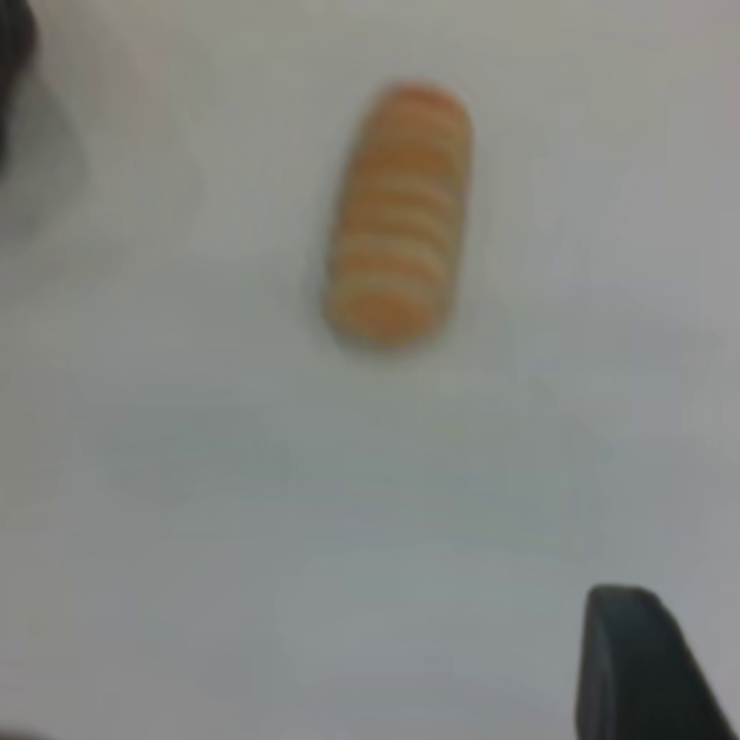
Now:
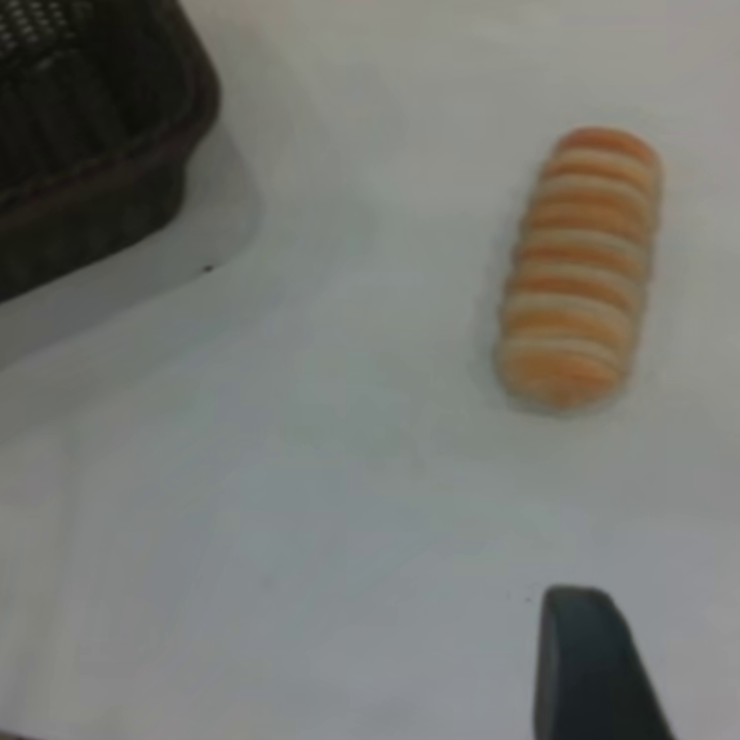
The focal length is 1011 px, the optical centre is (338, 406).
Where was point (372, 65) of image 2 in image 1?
[193, 27]
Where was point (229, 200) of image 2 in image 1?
[51, 155]
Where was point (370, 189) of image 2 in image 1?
[197, 144]
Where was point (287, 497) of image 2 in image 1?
[123, 442]
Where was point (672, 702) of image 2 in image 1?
[501, 609]
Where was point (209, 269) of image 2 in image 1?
[31, 225]
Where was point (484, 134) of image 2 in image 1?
[306, 93]
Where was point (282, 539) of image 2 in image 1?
[119, 482]
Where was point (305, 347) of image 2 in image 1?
[137, 296]
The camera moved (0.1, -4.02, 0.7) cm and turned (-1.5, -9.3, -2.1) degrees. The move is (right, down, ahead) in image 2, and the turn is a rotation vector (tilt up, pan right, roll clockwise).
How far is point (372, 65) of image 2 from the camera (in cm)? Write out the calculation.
Match in image 1: (193, 27)
Lens distortion: small
Corrected for the turn = (193, 27) rotated by (1.5, 9.3, 2.1) degrees = (372, -2)
Parallax in y = -2 − 65 = -67 px
Pixels from centre = -2 − 406 = -408 px
Depth = (focal length × move down − pixels from centre × move ahead) ÷ parallax = (1011 × (-4.02) − (-408) × 0.7) ÷ (-67) = (-4064.22 − (-285.6)) ÷ (-67) = -3778.62 ÷ (-67) = 56.4 cm
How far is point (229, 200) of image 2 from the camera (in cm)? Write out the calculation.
Match in image 1: (51, 155)
Lens distortion: small
Corrected for the turn = (51, 155) rotated by (1.5, 9.3, 2.1) degrees = (230, 128)
Parallax in y = 128 − 200 = -72 px
Pixels from centre = 128 − 406 = -278 px
Depth = (focal length × move down − pixels from centre × move ahead) ÷ parallax = (1011 × (-4.02) − (-278) × 0.7) ÷ (-72) = (-4064.22 − (-194.6)) ÷ (-72) = -3869.62 ÷ (-72) = 53.7 cm
